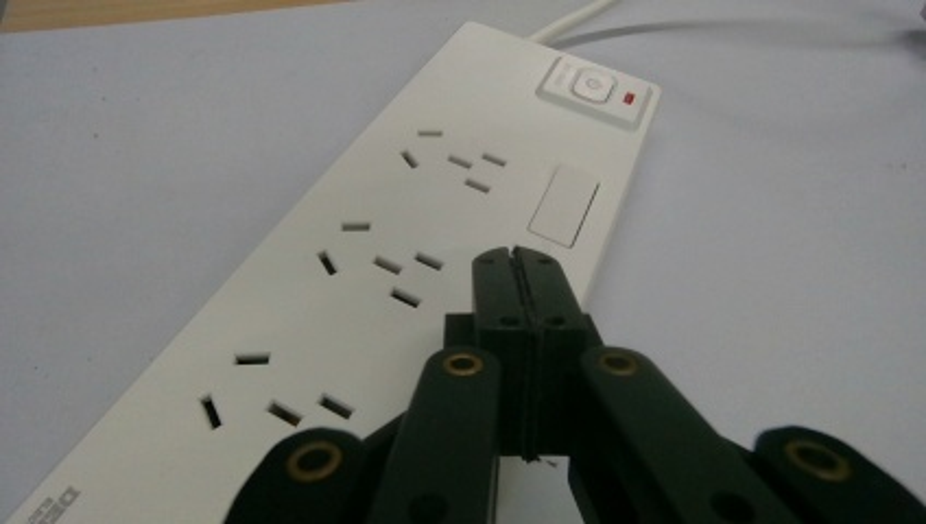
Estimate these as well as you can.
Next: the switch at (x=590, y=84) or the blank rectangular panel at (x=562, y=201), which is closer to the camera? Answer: The blank rectangular panel is nearer the lens.
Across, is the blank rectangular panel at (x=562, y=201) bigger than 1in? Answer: no
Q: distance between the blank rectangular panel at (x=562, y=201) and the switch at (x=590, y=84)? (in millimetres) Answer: ~58mm
